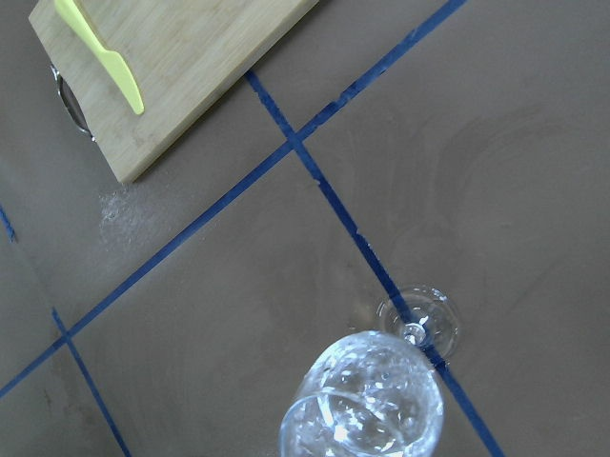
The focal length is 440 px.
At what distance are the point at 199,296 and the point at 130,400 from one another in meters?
0.175

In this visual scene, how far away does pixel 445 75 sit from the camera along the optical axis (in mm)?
353

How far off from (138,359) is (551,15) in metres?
0.526

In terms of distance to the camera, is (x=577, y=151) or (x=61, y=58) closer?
(x=577, y=151)

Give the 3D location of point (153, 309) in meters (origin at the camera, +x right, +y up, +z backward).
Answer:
(-0.173, -0.094, -0.501)

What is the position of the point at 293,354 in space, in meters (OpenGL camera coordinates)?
(-0.013, -0.126, -0.433)

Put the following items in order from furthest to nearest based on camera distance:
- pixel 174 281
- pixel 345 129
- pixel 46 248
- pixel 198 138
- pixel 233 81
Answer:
pixel 46 248, pixel 174 281, pixel 198 138, pixel 233 81, pixel 345 129

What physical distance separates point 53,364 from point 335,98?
50.4cm

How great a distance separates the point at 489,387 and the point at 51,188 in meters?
0.537

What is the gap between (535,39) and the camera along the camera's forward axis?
0.326m

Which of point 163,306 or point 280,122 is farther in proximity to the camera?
point 163,306

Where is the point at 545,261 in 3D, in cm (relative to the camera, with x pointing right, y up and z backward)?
(18.3, -2.6, -33.6)

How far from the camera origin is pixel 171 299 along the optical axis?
490 mm

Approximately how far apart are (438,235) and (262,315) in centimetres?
19.1

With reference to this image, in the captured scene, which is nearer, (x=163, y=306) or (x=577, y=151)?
(x=577, y=151)

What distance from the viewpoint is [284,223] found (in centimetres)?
42.3

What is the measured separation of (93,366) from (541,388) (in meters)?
0.497

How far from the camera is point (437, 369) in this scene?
1.234 feet

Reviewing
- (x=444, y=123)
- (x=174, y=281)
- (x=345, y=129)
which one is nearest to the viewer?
(x=444, y=123)

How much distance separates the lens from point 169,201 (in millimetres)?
478

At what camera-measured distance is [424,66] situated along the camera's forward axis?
35.9cm

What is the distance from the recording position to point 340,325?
0.410 metres

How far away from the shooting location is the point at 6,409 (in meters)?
0.636
